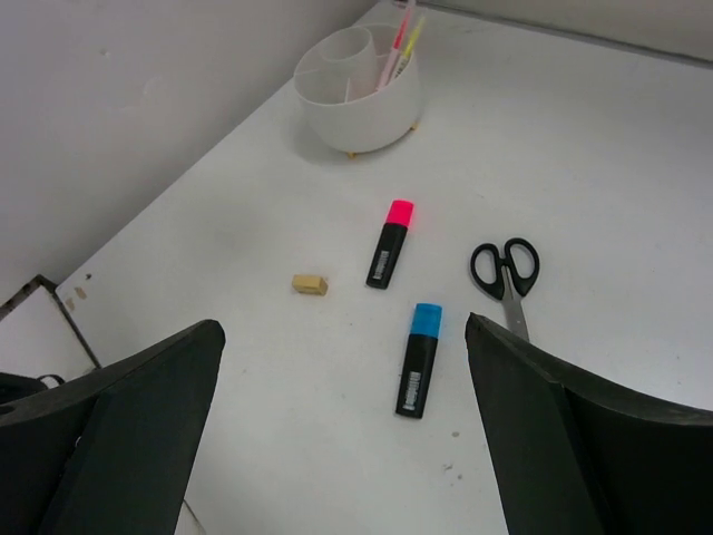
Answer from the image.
> What's the depth of the spot at (508,205) in this frame? I need it in millimetres.
about 465mm
> Quick one: depth of the spot at (540,276)? I need it in millimetres.
about 414mm
> Please determine how far apart the spot at (564,463) and the spot at (540,276) are. I need it in millimetres.
about 363mm
> please estimate depth for the spot at (527,512)
I need it in millimetres.
about 97mm
> Which one is closer up, the spot at (564,463) or the spot at (386,424)?
the spot at (564,463)
> Range to the spot at (693,201)? I need it in millimetres.
about 409mm
